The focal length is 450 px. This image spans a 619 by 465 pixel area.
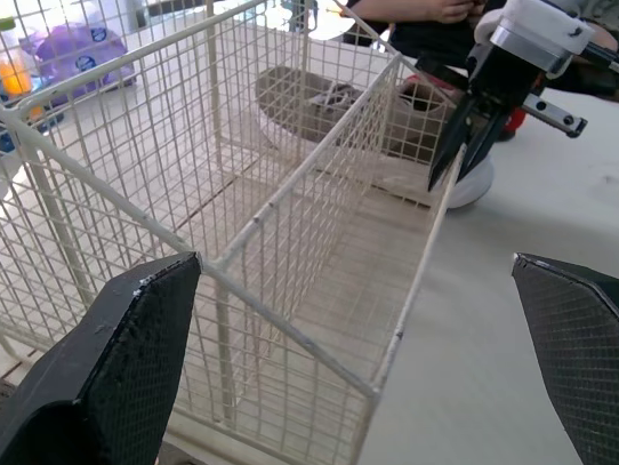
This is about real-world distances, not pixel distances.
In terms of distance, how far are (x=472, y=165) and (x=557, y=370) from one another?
0.26m

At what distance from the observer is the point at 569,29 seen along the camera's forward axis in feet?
0.83

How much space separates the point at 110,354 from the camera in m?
0.06

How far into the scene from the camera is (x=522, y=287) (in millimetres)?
96

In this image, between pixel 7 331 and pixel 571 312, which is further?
pixel 7 331

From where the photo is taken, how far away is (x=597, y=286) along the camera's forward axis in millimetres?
73

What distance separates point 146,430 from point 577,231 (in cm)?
44.4

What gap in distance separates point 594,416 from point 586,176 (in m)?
0.51

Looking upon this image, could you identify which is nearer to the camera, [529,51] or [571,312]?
[571,312]

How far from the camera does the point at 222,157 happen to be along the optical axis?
1.466 feet

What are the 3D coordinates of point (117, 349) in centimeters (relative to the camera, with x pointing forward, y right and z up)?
(6.2, -2.7, -1.6)

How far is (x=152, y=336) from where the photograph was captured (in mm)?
73

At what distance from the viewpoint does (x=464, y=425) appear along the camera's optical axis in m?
0.26

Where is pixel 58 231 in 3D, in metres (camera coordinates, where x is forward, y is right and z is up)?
(0.195, -0.109, 0.001)

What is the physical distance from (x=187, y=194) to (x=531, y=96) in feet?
0.95

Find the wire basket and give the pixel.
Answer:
[233, 221]

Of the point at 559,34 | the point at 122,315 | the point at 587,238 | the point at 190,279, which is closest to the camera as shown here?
the point at 122,315

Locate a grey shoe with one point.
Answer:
(311, 95)

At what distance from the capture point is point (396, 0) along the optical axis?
3.401 feet
